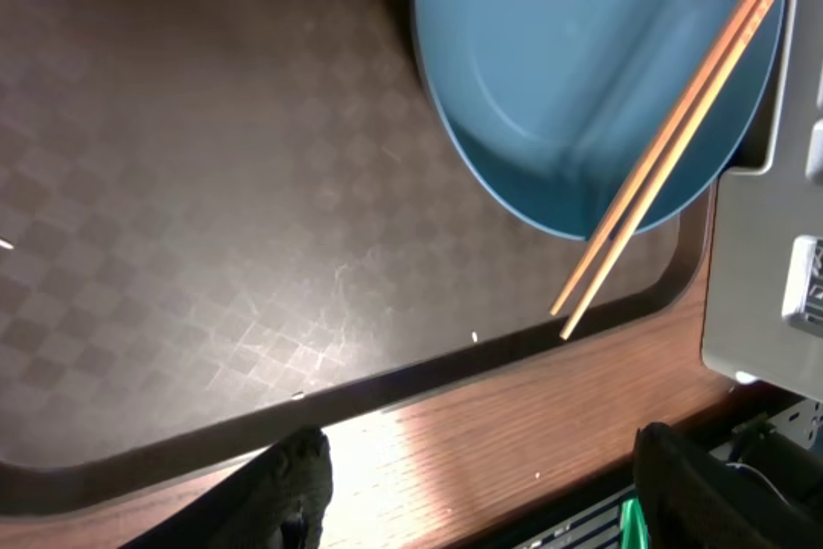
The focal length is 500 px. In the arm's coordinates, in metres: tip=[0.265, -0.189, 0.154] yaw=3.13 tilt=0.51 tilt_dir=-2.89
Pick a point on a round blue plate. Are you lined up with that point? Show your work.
Round blue plate: at (557, 75)
Spot straight below the gripper: (313, 248)
Gap right in the image ≈ 0.128 m
Gap up in the image ≈ 0.078 m
Image right, in the arm's axes = (cos(yaw), sin(yaw)) = (cos(3.13), sin(3.13)) = (-1.000, 0.012)
Image up, in the arm's axes = (-sin(yaw), cos(yaw)) = (-0.012, -1.000)
Move = gap right × image right + gap up × image up = 0.128 × (-1.000, 0.012) + 0.078 × (-0.012, -1.000) = (-0.129, -0.076) m
Target = tip + move = (0.265, -0.189) + (-0.129, -0.076) = (0.136, -0.265) m
Distance to move = √((-0.129)² + (-0.076)²) = 0.150 m
Lined up (within 0.02 m)? 0.150 ≥ 0.02, so no
